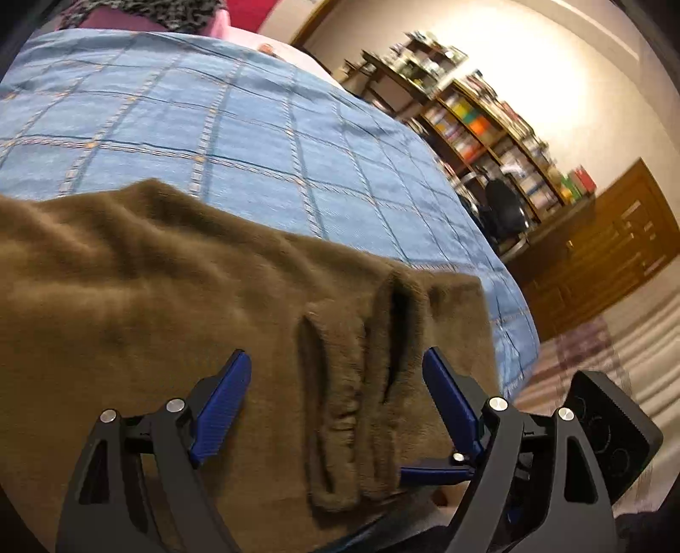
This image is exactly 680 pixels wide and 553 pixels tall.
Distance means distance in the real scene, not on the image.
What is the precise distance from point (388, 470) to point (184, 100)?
1.527 feet

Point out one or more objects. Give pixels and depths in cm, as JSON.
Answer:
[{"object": "blue checked bed", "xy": [255, 128], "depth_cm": 32.3}, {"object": "brown fleece pants", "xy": [170, 298], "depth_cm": 12.8}]

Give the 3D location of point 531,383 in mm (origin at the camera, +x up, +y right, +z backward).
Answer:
(-765, 1444, -1433)

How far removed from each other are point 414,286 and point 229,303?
0.360 feet

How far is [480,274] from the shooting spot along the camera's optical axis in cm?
50.9

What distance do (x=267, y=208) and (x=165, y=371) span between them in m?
0.190

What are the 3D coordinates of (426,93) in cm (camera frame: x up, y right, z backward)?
(195.1, 93.7, -210.7)

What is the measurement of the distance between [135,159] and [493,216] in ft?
5.675

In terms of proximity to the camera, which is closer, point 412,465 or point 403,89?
point 412,465

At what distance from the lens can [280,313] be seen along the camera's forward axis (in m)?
0.162

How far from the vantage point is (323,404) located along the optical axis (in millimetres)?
138

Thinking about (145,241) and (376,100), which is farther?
(376,100)

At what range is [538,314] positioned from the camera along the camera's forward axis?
1.718m

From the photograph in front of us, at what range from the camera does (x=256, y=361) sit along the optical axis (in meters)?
0.141

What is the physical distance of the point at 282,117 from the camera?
0.387 metres

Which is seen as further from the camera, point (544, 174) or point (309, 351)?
point (544, 174)

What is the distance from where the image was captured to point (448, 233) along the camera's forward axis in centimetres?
52.7

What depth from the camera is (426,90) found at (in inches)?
88.74
